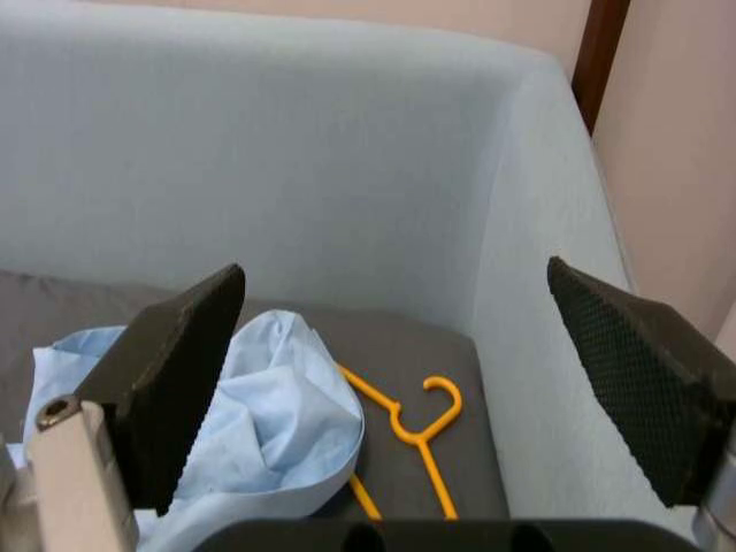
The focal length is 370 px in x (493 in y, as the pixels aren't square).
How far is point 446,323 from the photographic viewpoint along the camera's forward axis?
70.9 centimetres

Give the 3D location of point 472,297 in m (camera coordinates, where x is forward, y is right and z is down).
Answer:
(0.662, 0.191, 0.026)

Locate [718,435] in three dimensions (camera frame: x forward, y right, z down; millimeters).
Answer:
(69, 66, 22)

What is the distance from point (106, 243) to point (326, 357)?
0.510 meters

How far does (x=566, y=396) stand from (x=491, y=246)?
269 millimetres

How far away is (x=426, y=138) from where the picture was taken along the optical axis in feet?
1.984

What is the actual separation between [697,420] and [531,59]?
0.616 meters

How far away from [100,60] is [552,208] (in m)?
0.712

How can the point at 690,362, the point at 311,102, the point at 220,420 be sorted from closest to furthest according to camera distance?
the point at 690,362, the point at 220,420, the point at 311,102

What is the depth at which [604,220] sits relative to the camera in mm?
413

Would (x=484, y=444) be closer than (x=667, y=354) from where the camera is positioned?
No

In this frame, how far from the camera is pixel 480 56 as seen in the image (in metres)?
0.582

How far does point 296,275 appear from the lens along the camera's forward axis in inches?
27.72

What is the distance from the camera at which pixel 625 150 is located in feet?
2.328

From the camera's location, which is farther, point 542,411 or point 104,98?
point 104,98

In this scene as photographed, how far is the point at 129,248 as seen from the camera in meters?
0.712

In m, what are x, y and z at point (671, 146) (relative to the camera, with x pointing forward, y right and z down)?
(0.697, 0.580, -0.185)

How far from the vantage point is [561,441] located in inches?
13.54

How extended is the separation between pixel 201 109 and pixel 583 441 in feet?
2.083

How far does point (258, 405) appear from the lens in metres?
0.395

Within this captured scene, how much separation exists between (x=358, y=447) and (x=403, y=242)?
0.325m

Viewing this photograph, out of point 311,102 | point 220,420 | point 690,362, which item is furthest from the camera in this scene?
point 311,102

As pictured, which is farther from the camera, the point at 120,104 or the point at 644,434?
the point at 120,104
